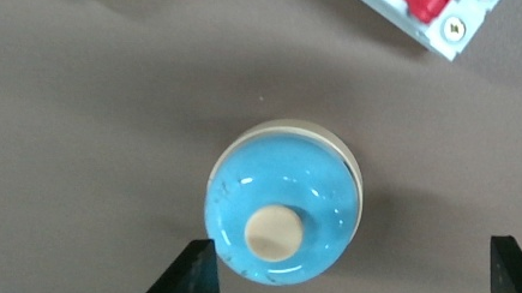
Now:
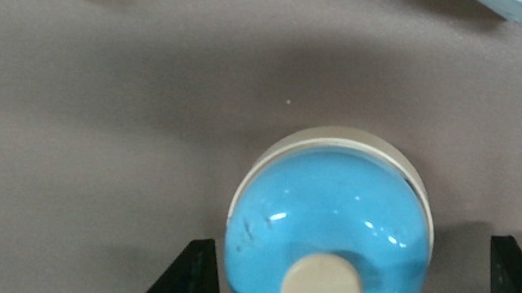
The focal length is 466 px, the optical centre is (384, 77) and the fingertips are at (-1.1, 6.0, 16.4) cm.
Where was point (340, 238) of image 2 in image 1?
[291, 197]
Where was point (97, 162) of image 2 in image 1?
[112, 137]
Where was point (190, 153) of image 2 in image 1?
[184, 132]
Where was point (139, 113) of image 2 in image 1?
[148, 101]
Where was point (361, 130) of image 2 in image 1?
[314, 123]
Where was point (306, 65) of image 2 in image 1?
[277, 72]
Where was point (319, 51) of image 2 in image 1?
[287, 62]
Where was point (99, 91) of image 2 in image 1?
[117, 82]
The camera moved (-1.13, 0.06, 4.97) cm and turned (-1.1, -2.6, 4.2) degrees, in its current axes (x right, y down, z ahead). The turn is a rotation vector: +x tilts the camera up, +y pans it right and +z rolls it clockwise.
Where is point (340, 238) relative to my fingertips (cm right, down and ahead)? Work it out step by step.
In image 1: (291, 197)
Lens distortion: small
With the camera's turn undone = (291, 197) rotated by (1.1, 2.6, -4.2) degrees = (322, 192)
Disparity in y = 192 - 238 = -46 px
Pixels from centre = 192 - 77 = 115 px
Depth = (focal length * move down - pixels from centre * move ahead) / disparity = (466 * 0.06 - 115 * 4.97) / (-46) = (27.96 - 571.55) / (-46) = -543.59 / (-46) = 11.8 cm
Right of the camera = (x - centre x) * depth / focal length = (340 - 384) * 11.8 / 466 = -1.1 cm
Down from the camera = (y - centre y) * depth / focal length = (238 - 77) * 11.8 / 466 = 4.1 cm
Offset = (right, down, depth) - fingertips = (-1.1, 4.1, 11.8) - (-1.1, 6.0, 16.4) = (0.0, -1.9, -4.6) cm
Between the fingers? no
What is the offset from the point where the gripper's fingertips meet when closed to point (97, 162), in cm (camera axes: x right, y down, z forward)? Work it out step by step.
In image 1: (112, 137)
Lens distortion: small
With the camera's turn undone = (112, 137) rotated by (1.1, 2.6, -4.2) degrees = (145, 145)
Disparity in x = 145 - 97 = 48 px
Pixels from centre = 145 - 384 = -239 px
Depth = (focal length * move right - pixels from centre * move ahead) / disparity = (466 * (-1.13) - (-239) * 4.97) / 48 = (-526.58 - (-1187.83)) / 48 = 661.25 / 48 = 13.8 cm
Right of the camera = (x - centre x) * depth / focal length = (97 - 384) * 13.8 / 466 = -8.5 cm
Down from the camera = (y - centre y) * depth / focal length = (162 - 77) * 13.8 / 466 = 2.5 cm
Offset = (right, down, depth) - fingertips = (-8.5, 2.5, 13.8) - (-1.1, 6.0, 16.4) = (-7.4, -3.5, -2.6) cm
Between the fingers? no
